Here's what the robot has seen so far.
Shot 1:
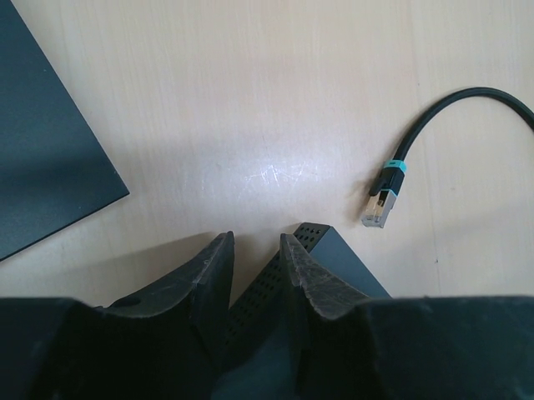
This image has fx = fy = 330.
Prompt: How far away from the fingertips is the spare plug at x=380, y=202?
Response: 76 mm.

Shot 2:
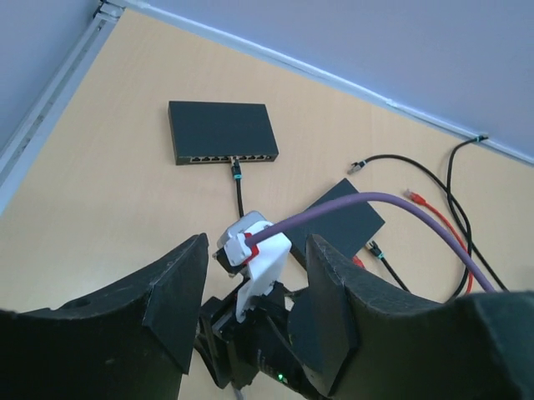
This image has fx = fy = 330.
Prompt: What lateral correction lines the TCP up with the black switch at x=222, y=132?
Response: Left: 65 mm.

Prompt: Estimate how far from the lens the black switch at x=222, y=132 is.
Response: 498 mm.

